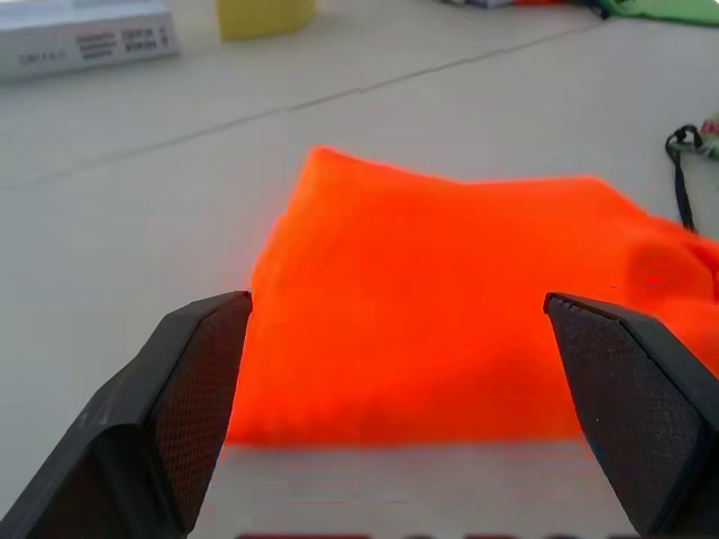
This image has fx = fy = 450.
- What distance is point 598,376 from the camera at?
A: 0.04 m
B: 0.02 m
C: 0.08 m
D: 0.01 m
- C
- Is point 172,390 more in the foreground than point 314,474?
A: Yes
B: No
- A
- Point 302,482 — depth?
A: 0.12 m
B: 0.08 m
- A
- closer one? point 314,403 / point 161,354
A: point 314,403
B: point 161,354
- B
- Along the viewing direction, how far away is point 315,157?
A: 0.20 m
B: 0.41 m
- A
- If I drew a straight line from point 598,376 to point 161,354, how long would it be?
A: 0.02 m
B: 0.08 m
C: 0.04 m
- B
